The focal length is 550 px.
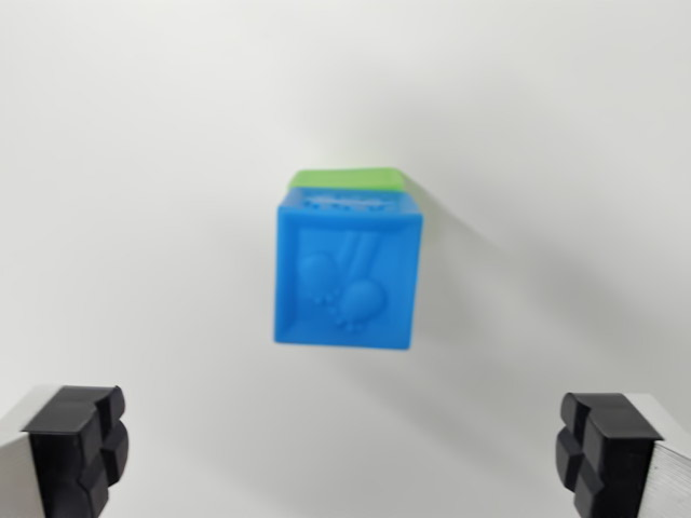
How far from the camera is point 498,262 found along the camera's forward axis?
316 millimetres

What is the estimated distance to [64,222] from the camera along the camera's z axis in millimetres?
307

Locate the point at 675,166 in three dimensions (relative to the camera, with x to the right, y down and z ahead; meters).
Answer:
(0.175, -0.052, 0.300)

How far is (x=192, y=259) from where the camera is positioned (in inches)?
12.38

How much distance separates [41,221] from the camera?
307mm

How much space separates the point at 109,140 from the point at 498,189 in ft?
0.70

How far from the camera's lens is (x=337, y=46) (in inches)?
11.15

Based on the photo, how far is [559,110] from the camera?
0.29 m

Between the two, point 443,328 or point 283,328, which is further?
point 443,328

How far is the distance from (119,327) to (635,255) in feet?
0.99

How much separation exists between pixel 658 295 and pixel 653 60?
0.13 metres

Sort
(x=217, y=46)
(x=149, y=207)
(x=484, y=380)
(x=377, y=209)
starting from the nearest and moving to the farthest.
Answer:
(x=377, y=209) → (x=217, y=46) → (x=149, y=207) → (x=484, y=380)

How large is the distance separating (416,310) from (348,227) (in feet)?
0.46

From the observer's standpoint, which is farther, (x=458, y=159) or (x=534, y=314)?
(x=534, y=314)

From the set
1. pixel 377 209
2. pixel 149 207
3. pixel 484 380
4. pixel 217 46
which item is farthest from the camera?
pixel 484 380

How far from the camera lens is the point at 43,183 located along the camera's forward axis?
0.988 feet

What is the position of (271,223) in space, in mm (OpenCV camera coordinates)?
(-47, -21, 309)

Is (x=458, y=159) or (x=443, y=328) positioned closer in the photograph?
(x=458, y=159)

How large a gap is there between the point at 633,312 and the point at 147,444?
30.7 cm

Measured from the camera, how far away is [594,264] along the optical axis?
316 millimetres

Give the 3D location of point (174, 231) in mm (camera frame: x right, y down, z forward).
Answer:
(-102, -17, 310)

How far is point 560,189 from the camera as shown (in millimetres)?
304

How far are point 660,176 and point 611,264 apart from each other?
0.179 ft
